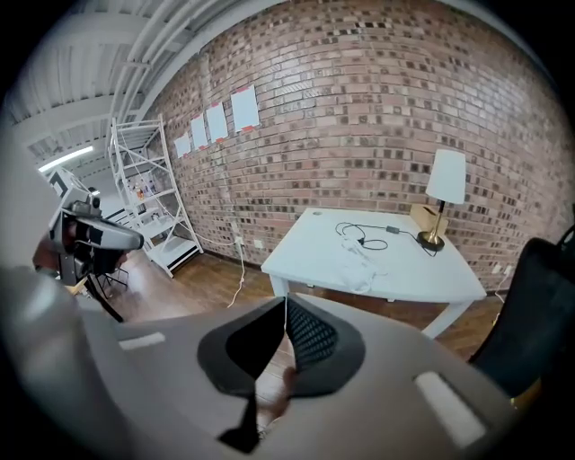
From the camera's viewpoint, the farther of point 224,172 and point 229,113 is point 224,172.
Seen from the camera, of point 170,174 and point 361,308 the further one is point 170,174.
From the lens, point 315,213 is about 83.1 centimetres away.
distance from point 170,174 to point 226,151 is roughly 103.3 centimetres
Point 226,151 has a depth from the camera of 96.6 centimetres.
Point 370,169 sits 66.4 centimetres from the camera.
